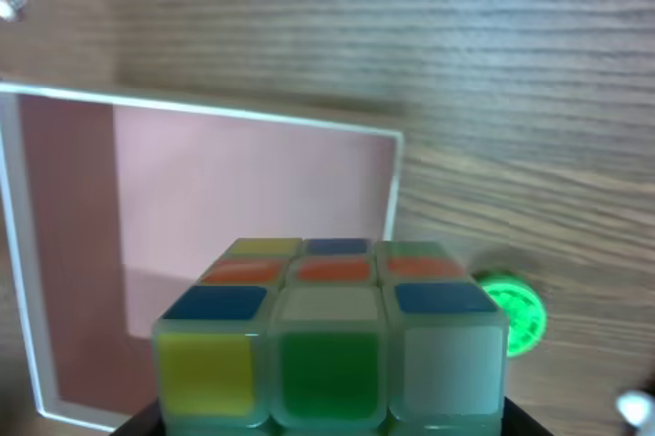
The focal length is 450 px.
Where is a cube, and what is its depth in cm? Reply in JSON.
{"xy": [328, 343], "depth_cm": 6.9}
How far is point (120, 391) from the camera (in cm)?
31.0
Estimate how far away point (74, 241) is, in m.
0.277
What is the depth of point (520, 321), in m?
0.273
